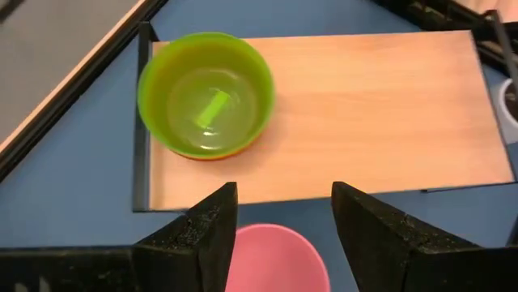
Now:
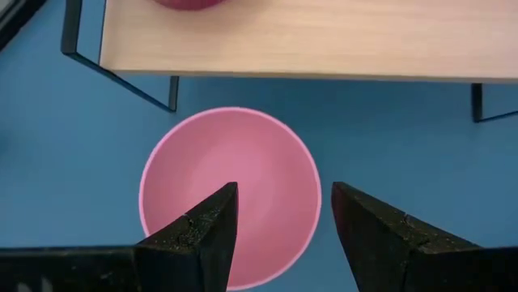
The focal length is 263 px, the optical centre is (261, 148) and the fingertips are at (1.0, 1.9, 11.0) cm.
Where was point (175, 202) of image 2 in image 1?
out of view
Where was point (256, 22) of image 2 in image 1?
[267, 163]
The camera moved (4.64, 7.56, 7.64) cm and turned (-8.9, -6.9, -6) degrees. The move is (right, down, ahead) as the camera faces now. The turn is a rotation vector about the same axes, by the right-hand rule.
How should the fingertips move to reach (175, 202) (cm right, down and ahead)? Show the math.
Match in image 1: out of view, so can't triangulate
Estimated depth: about 26.4 cm
Right of the camera = (x - centre x) * depth / focal length = (175 - 261) * 26.4 / 263 = -8.6 cm
Down from the camera = (y - centre y) * depth / focal length = (202 - 148) * 26.4 / 263 = 5.4 cm
From the fingertips = (right, down, depth) - fingertips = (-8.6, 5.4, 26.4) - (1.0, 1.9, 11.0) = (-9.6, 3.5, 15.4) cm
If I closed now, would that point be between the fingertips? no
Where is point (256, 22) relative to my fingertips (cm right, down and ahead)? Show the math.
Match in image 1: (267, 163)
Lens distortion: small
With the camera's turn undone = (267, 163) rotated by (8.9, 6.9, 6) degrees = (300, 124)
Shift in y = 124 - 22 = 102 px
Pixels from centre = 124 - 148 = -24 px
Depth = (focal length * move down - pixels from centre * move ahead) / shift = (263 * 7.56 - (-24) * 7.64) / 102 = (1988.28 - (-183.36)) / 102 = 2171.64 / 102 = 21.3 cm
Right of the camera = (x - centre x) * depth / focal length = (256 - 261) * 21.3 / 263 = -0.4 cm
Down from the camera = (y - centre y) * depth / focal length = (22 - 148) * 21.3 / 263 = -10.2 cm
From the fingertips = (right, down, depth) - fingertips = (-0.4, -10.2, 21.3) - (1.0, 1.9, 11.0) = (-1.4, -12.1, 10.3) cm
If I closed now, would that point be between the fingertips? no
